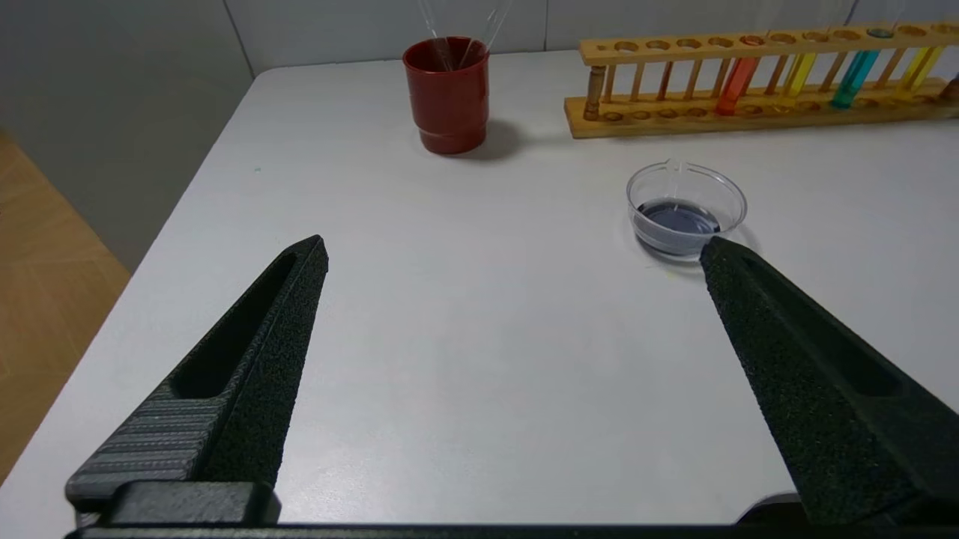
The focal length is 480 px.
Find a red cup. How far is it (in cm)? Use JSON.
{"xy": [447, 92], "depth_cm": 43.6}
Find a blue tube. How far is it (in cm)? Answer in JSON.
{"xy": [864, 61], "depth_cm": 45.8}
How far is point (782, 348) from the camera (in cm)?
9.0
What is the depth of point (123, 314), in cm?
36.9
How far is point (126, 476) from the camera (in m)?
0.064
